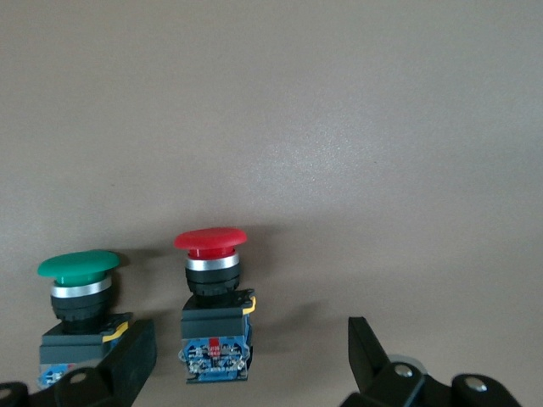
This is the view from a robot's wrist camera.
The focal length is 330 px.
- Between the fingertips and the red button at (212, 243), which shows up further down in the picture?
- the fingertips
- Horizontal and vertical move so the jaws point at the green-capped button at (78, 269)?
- left by 92 mm / up by 25 mm
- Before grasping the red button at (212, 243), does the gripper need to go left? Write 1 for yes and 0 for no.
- 1
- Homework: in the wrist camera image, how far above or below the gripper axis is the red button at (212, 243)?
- up by 38 mm
